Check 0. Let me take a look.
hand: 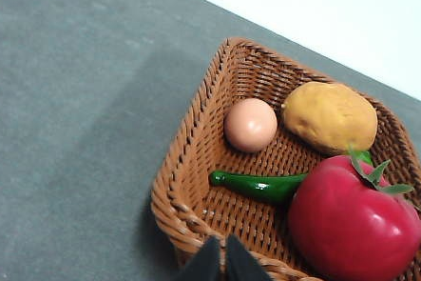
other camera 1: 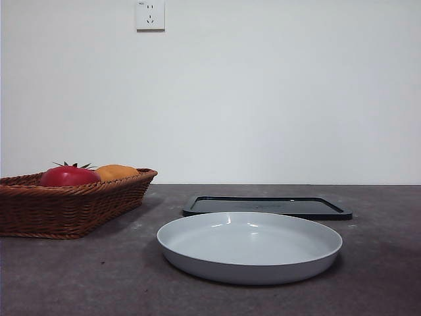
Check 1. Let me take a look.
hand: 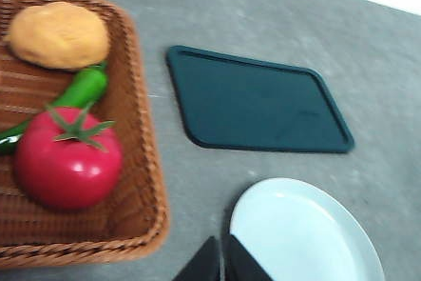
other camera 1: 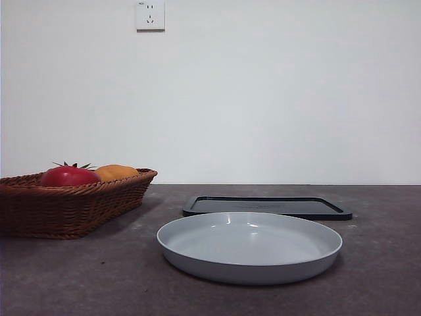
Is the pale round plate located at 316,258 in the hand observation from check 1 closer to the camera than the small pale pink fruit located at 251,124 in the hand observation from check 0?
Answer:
no
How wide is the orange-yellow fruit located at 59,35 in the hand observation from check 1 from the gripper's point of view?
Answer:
64 mm
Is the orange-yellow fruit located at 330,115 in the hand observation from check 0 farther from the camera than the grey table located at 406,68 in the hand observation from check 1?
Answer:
no
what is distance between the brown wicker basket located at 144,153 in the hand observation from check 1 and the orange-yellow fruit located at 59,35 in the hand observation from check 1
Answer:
141 mm
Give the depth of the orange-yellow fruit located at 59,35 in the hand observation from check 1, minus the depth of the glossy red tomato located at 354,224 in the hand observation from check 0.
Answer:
156 mm
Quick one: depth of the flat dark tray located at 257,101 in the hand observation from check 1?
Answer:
591 mm
